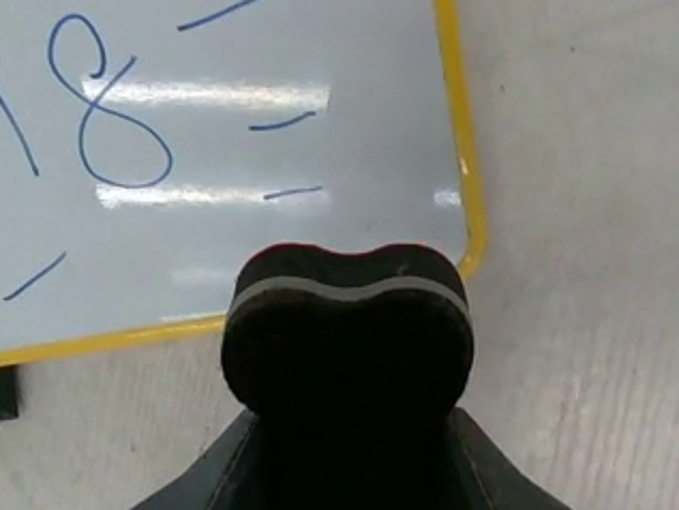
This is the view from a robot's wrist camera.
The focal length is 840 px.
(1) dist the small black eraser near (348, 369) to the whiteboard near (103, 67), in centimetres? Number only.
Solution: 13.9
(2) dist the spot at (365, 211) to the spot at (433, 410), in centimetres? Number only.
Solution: 12.4
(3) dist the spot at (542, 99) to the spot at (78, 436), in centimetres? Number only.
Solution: 20.4
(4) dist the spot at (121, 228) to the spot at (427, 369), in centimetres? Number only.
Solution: 15.2
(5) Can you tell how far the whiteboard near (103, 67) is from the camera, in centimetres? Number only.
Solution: 23.2
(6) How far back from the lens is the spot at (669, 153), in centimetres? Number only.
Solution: 28.1
